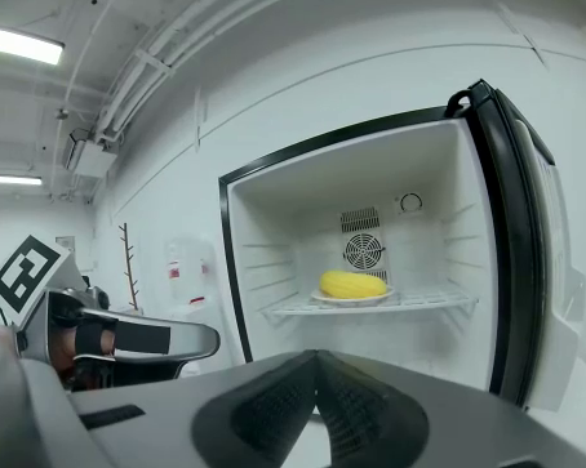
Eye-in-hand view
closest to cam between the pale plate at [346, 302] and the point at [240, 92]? The pale plate at [346, 302]
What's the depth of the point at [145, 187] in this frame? 200.7 centimeters
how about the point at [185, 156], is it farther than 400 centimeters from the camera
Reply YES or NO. NO
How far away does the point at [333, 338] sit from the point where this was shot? 44.6 centimeters
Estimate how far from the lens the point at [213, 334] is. 13.9 centimeters
